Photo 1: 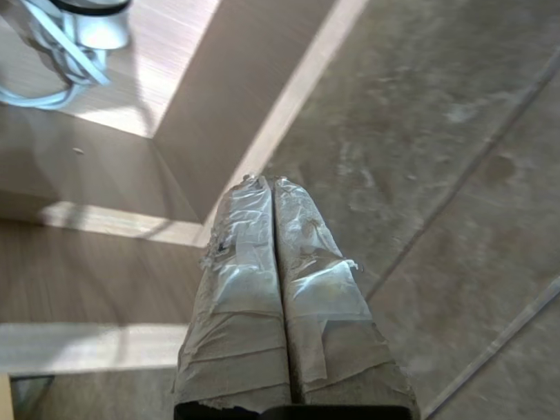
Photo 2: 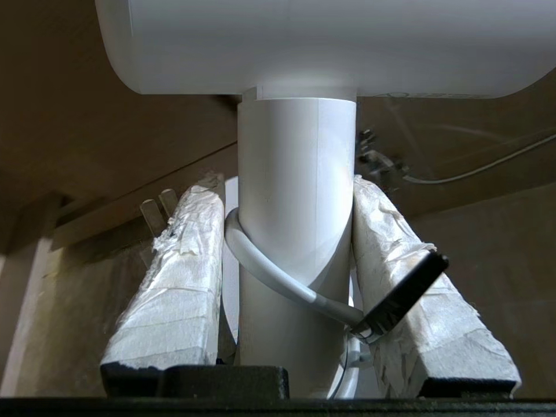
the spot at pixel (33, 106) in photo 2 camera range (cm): 35.5
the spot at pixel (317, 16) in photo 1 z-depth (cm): 25.8
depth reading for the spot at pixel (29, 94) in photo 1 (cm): 29.4
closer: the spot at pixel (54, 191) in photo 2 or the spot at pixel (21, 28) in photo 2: spot at pixel (21, 28) in photo 2
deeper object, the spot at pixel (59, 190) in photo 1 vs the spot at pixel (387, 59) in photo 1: spot at pixel (387, 59) in photo 1
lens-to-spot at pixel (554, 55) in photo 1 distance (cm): 28.2
